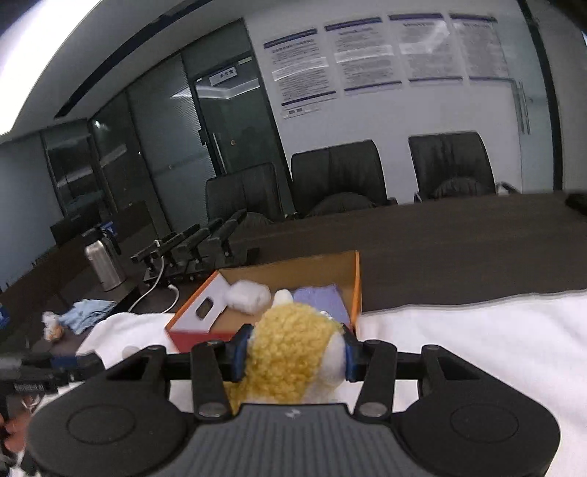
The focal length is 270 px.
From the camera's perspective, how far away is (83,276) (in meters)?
1.43

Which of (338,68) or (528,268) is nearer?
(528,268)

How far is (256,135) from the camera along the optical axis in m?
2.81

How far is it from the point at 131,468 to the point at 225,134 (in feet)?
10.99

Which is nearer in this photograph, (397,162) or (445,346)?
(445,346)

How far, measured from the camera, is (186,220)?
3.62 m

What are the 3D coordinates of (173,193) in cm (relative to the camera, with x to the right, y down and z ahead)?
(-169.3, -99.6, 344.9)

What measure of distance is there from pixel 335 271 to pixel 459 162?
1.24 m

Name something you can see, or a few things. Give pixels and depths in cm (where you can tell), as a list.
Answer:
- steel flask [105, 262]: 90.7 cm
- box [198, 330]
- dark table [459, 250]: 54.8 cm

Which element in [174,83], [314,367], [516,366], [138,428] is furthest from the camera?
[174,83]

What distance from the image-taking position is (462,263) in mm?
503

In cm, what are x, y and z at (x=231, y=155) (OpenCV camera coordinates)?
(-76.0, -129.9, 300.5)

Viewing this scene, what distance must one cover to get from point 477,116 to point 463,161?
1497 millimetres

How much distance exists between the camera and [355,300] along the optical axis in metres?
0.39

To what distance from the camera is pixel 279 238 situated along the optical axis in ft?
2.94

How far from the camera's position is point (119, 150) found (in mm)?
3245

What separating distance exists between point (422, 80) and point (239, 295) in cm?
275.1

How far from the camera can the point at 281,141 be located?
9.053 feet
